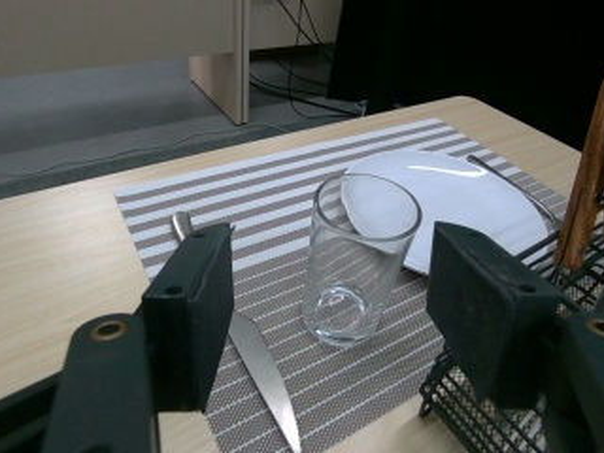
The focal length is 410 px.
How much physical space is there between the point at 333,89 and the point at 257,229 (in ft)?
4.895

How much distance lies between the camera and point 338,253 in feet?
0.755

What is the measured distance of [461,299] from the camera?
0.086 m

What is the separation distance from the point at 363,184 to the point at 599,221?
338mm

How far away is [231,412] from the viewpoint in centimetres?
25.0

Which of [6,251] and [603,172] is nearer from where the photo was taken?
[603,172]

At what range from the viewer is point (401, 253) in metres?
0.233

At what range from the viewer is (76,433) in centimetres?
4.7

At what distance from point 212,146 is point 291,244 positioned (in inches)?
56.38

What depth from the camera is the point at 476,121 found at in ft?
1.962

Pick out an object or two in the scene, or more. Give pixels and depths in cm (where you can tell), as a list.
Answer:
- knife [255, 363]: 27.1 cm
- glass [361, 257]

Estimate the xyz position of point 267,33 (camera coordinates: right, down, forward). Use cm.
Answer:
(-14.2, -79.0, 165.7)

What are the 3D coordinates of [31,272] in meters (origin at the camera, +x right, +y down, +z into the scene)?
(-0.211, 0.036, 0.314)

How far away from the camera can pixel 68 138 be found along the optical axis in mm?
1641

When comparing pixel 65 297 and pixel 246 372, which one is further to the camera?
pixel 65 297

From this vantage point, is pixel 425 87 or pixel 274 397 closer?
pixel 274 397

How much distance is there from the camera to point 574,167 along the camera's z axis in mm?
526

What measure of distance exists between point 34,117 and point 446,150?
6.017 feet
